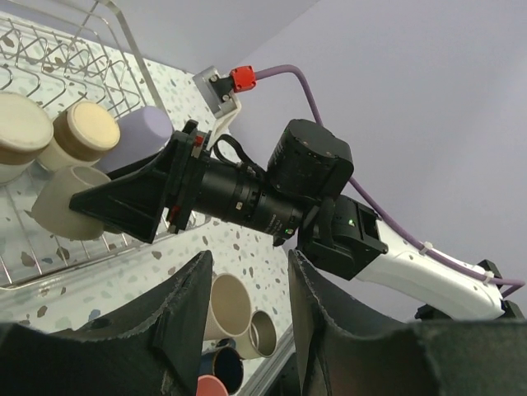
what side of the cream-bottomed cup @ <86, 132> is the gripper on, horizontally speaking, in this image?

right

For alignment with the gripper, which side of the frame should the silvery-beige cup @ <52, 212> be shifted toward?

right

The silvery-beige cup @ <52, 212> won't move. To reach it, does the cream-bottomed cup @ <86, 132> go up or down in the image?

down

